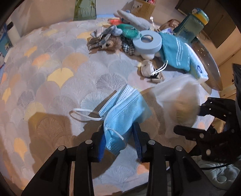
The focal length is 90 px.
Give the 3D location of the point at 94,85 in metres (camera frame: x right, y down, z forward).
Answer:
(-0.044, -0.028, 0.161)

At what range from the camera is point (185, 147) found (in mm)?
166

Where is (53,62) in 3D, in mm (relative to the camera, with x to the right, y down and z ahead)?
(-147, -87, 155)

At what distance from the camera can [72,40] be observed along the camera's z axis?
184 millimetres

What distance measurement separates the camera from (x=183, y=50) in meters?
0.183

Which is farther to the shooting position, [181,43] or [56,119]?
[181,43]

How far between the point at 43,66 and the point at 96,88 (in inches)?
5.67

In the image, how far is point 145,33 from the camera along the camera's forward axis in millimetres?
169

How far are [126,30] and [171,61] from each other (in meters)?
0.126

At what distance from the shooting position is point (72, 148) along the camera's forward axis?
2.81 inches

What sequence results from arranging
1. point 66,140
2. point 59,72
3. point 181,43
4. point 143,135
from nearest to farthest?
1. point 143,135
2. point 66,140
3. point 59,72
4. point 181,43

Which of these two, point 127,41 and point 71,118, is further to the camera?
point 127,41

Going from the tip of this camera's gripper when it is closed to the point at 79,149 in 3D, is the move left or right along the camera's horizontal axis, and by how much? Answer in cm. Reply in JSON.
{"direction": "left", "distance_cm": 3.4}

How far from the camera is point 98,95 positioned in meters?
0.157

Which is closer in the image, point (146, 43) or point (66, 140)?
point (66, 140)

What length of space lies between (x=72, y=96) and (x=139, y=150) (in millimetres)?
132

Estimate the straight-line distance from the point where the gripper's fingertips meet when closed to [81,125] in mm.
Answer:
60

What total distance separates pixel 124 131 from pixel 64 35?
0.291 metres

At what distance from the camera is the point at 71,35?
0.188 meters

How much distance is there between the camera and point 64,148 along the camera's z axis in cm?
6.4

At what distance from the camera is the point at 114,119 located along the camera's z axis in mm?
115

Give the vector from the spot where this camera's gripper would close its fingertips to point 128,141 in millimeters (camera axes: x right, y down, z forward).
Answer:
(16, 34, 13)

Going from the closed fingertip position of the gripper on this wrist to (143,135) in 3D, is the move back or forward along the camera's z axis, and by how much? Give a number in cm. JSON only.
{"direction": "back", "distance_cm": 3.9}

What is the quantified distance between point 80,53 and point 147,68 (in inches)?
5.90

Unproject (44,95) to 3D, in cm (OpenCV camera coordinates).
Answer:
(-14.1, -1.0, 13.3)

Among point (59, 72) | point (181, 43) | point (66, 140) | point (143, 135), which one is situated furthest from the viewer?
point (181, 43)

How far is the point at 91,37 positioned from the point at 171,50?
0.208 m
